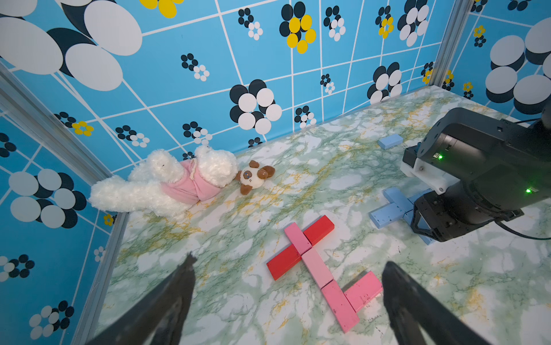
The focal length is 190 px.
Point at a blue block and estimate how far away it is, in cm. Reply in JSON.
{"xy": [393, 140], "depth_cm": 55.2}
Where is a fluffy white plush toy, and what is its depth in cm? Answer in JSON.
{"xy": [165, 186], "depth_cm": 40.7}
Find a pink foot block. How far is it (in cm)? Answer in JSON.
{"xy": [366, 289], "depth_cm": 31.6}
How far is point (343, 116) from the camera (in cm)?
69.6
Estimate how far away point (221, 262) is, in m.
0.392
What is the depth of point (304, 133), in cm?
66.0
